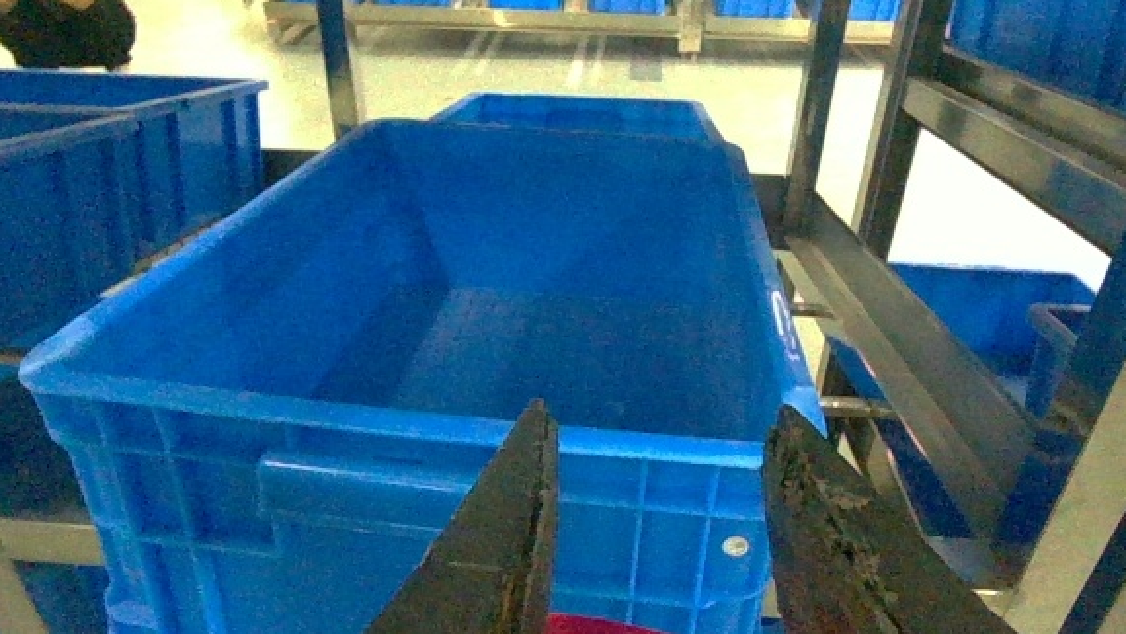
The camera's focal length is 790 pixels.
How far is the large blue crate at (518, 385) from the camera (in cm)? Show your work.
True span ≈ 31.6 cm
Opposite edges: (43, 410), (807, 370)
Span in the image = √((807 − 43)² + (410 − 370)²) = 765 px
Distance from the camera = focal length × true span / span in the image = 790 × 31.6 / 765 = 32.6 cm
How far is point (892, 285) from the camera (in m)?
0.804
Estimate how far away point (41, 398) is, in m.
0.317
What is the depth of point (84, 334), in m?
0.342
